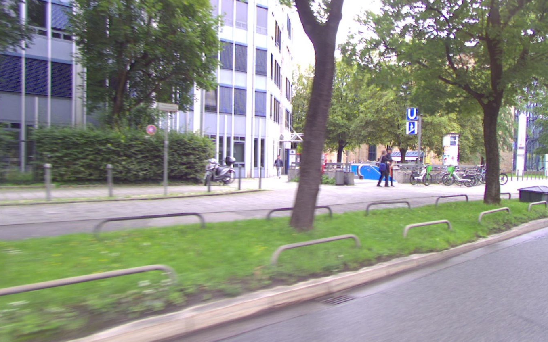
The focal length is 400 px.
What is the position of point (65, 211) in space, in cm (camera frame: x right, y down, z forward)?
(-449, 83, 875)

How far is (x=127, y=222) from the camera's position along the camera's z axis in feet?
25.9

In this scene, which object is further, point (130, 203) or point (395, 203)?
point (395, 203)

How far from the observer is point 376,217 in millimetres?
9414

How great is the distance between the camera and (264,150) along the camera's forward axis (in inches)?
1223

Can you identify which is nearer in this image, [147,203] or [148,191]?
[147,203]

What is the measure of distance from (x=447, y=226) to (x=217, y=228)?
495cm

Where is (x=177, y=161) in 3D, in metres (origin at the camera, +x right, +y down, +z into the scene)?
(-4.15, -0.40, 17.37)

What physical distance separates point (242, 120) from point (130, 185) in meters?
14.8

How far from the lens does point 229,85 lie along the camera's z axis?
2882 cm

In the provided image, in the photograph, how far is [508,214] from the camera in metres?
10.1

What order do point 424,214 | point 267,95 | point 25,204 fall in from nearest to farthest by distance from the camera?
point 25,204 < point 424,214 < point 267,95

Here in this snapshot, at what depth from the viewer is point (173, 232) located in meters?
6.87

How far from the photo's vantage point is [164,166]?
1716 centimetres

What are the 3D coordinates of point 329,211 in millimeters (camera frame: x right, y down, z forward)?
(1327, 929, 9495)

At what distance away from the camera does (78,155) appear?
1524 centimetres

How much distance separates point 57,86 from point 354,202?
23.7 metres

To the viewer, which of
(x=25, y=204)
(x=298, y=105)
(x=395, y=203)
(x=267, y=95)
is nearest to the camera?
(x=25, y=204)

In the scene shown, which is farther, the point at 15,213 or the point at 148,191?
the point at 148,191

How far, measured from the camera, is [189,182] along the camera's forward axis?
18.0 meters

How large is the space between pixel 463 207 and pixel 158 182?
1190 cm

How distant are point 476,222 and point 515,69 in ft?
16.3

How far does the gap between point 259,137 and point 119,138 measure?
15.5 meters
